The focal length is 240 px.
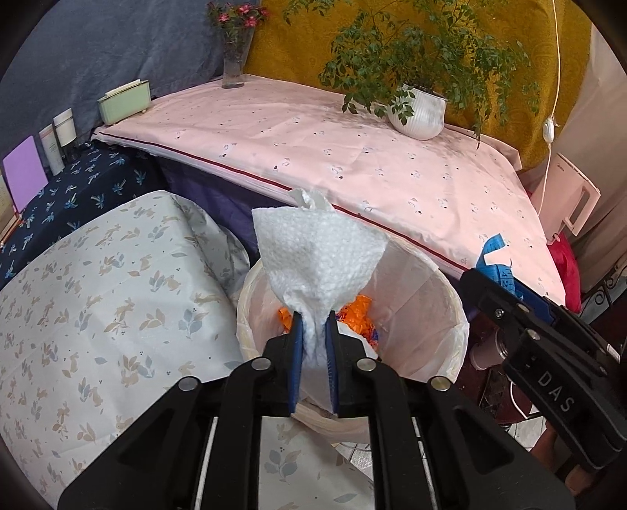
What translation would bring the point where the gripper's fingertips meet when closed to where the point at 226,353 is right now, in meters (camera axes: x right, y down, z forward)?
(-0.080, 0.055, 0.065)

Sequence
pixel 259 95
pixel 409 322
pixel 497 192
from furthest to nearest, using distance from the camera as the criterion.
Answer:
pixel 259 95 > pixel 497 192 > pixel 409 322

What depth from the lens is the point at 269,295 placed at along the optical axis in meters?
0.28

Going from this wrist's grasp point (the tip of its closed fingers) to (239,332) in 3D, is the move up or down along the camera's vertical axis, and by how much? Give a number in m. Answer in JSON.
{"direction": "down", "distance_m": 0.036}

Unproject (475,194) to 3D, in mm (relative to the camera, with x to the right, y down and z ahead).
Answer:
(329, -122, 402)

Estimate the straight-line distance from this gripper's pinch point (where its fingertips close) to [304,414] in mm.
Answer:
98

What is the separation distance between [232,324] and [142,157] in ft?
2.12

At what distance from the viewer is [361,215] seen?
311 mm

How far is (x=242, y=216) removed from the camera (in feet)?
2.18

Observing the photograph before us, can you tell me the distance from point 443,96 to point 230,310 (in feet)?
2.24

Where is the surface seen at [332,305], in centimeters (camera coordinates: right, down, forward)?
(0.9, 2.4, 11.2)

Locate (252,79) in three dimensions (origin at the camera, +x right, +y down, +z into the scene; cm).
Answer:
(-28.7, -81.5, 88.3)

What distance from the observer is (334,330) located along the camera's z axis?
0.326ft

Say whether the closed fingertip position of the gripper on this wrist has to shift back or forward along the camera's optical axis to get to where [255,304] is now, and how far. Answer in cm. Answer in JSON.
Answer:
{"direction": "forward", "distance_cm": 11.2}

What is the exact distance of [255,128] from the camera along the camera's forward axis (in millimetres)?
456

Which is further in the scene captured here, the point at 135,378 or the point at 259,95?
the point at 259,95

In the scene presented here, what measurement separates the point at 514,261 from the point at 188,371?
455mm

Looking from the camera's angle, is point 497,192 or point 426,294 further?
point 497,192

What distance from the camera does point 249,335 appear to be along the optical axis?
0.20m

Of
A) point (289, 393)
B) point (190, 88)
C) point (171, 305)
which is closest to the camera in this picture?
point (289, 393)

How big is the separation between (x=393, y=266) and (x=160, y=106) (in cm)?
89.6

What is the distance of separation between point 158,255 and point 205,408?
0.26 meters

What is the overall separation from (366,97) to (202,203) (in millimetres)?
558

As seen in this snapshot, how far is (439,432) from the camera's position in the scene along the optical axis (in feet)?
0.15

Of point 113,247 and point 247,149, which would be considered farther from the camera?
point 247,149

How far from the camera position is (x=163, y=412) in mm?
49

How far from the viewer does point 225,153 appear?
1.171 ft
